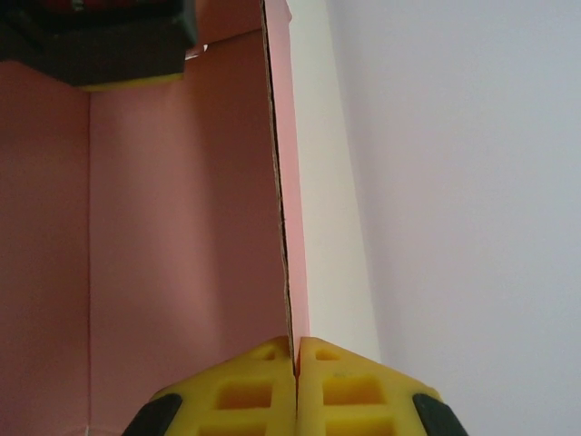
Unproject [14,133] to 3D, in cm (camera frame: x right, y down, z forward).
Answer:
(-10.3, -3.1, 13.0)

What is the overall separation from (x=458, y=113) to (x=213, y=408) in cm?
56.1

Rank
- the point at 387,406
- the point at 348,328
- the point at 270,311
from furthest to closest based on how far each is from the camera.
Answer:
the point at 348,328 → the point at 270,311 → the point at 387,406

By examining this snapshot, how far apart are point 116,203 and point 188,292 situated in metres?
0.05

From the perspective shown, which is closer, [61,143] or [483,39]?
[61,143]

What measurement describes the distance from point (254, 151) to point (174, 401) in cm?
10.2

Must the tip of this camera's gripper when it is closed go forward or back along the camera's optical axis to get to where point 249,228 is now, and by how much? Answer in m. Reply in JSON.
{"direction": "forward", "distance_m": 0.050}

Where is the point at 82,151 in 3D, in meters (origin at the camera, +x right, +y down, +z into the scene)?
(-0.095, -0.030, 0.158)

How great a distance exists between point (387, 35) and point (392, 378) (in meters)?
0.59

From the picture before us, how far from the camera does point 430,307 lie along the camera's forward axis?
23.15 inches

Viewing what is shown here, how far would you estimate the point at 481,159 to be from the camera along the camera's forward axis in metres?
0.52

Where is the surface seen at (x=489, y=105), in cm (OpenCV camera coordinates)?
(28.2, -16.0, 50.3)

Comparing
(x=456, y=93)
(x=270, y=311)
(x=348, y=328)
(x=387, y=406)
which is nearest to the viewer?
(x=387, y=406)

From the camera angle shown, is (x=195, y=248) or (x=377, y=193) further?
(x=377, y=193)

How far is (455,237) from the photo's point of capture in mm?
553

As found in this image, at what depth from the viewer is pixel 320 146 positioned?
0.42 meters

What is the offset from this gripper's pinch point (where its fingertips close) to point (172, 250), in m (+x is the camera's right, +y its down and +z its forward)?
(-0.053, -0.022, 0.059)

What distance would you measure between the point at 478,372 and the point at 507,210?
0.881 feet

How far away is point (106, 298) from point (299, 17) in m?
0.38

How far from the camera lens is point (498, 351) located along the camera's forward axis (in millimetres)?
550

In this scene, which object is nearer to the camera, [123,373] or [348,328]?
[123,373]

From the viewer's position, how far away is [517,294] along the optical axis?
0.52 m

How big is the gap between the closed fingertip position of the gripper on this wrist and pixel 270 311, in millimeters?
45

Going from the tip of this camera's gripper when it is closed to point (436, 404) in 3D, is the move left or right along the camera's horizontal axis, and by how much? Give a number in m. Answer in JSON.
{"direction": "right", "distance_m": 0.024}

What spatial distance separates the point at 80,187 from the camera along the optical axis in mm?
158

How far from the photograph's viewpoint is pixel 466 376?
580mm

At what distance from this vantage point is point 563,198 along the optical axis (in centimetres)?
47.9
